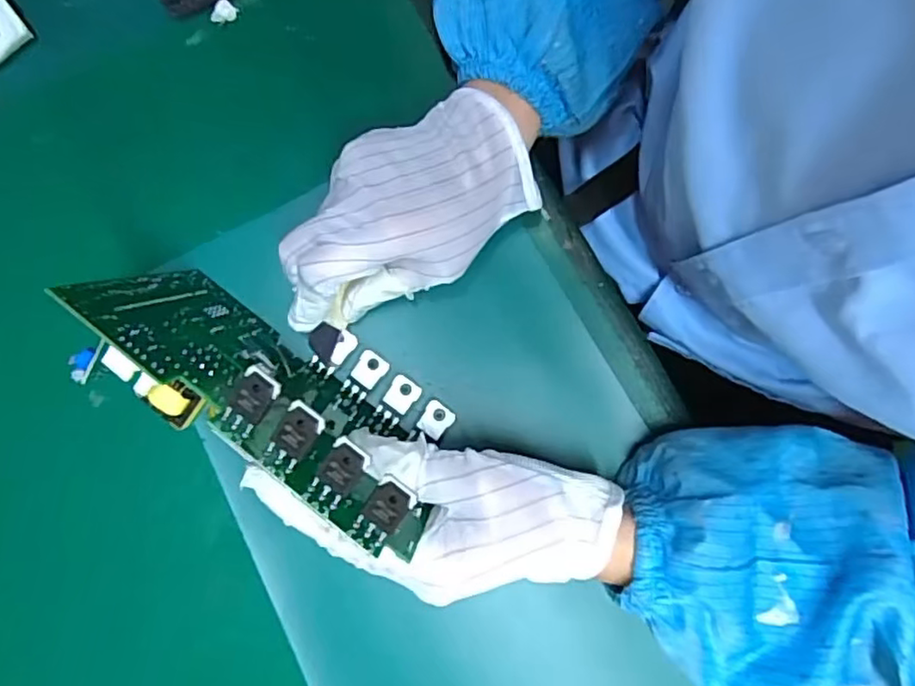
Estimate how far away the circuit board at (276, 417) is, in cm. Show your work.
Edge pixels: (51, 289), (430, 514)
True span: about 21.4 cm
Span in pixels = sqrt((430 - 51)^2 + (514 - 289)^2) = 441 px
Focal length: about 640 px
Distance from the camera = focal length * true span / span in pixels = 640 * 21.4 / 441 = 31.1 cm
